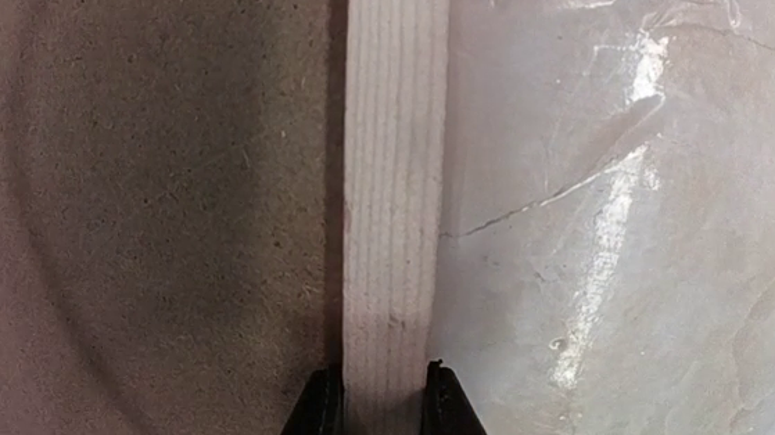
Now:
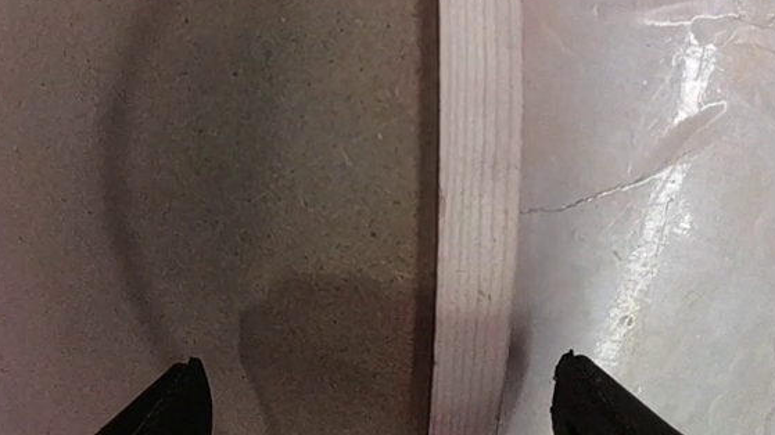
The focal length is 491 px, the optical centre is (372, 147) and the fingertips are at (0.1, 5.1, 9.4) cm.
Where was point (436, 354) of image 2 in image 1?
[345, 379]
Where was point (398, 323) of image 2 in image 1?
[308, 340]
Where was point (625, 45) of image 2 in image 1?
[532, 39]
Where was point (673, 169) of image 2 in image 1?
[599, 177]
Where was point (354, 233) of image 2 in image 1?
[256, 241]
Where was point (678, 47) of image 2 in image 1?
[598, 36]
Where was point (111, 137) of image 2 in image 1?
[11, 127]
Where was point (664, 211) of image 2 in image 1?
[593, 224]
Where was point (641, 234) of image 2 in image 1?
[566, 252]
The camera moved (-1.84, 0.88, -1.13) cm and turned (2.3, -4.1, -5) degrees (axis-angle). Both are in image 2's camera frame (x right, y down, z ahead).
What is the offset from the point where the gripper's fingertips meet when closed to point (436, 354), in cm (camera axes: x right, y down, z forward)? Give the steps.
Match in image 1: (345, 379)
Lens distortion: too large to triangulate
Estimated depth ≈ 10.9 cm
Right of the camera ≈ 1.5 cm
Down from the camera ≈ 4.9 cm
From the fingertips = (right, down, depth) − fingertips = (1.5, 4.9, 10.9) − (0.1, 5.1, 9.4) = (1.4, -0.2, 1.5) cm
Between the fingers? maybe
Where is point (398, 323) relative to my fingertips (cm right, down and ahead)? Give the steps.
Match in image 1: (308, 340)
Lens distortion: too large to triangulate
Estimated depth ≈ 11.5 cm
Right of the camera ≈ 0.6 cm
Down from the camera ≈ 4.3 cm
From the fingertips = (right, down, depth) − fingertips = (0.6, 4.3, 11.5) − (0.1, 5.1, 9.4) = (0.5, -0.8, 2.1) cm
Between the fingers? no
